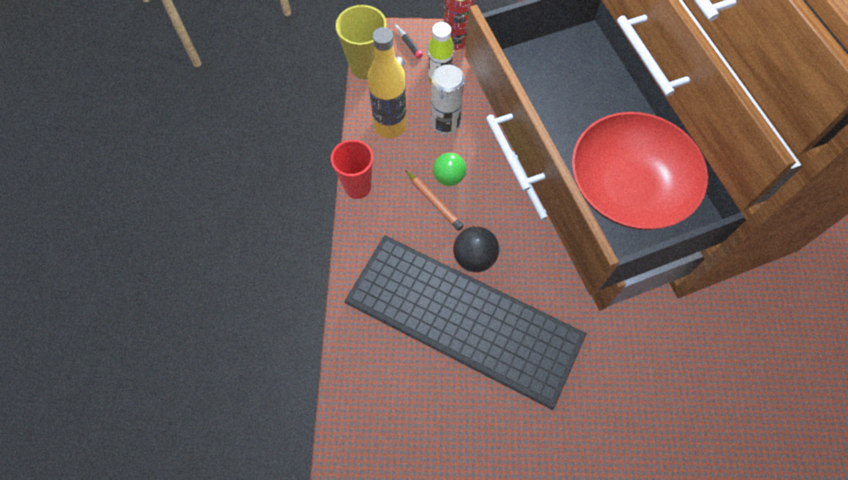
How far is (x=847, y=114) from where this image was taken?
61.7 centimetres

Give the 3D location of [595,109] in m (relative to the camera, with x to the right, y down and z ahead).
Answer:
(0.266, -0.202, 1.001)

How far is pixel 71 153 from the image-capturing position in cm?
213.7

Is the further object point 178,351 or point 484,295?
point 178,351

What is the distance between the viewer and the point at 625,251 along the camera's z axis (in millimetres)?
903

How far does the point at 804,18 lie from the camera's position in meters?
0.602

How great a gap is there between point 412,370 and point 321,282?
101.5 centimetres

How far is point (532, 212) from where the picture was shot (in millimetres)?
1093

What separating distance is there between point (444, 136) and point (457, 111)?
6.9 cm

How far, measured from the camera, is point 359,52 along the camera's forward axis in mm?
1122

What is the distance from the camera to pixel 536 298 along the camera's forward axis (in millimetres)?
1031

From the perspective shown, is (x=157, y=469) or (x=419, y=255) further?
(x=157, y=469)

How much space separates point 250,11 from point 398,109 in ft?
5.134

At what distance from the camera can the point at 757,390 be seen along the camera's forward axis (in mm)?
972

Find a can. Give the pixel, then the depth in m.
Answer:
(446, 99), 1.056 m

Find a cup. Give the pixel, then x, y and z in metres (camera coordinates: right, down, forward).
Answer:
(353, 163), at (-0.119, -0.129, 1.086)

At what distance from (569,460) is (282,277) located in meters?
1.229

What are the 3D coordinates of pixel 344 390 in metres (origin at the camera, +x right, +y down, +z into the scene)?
(-0.120, 0.227, 0.971)

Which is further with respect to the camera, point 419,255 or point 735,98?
point 419,255
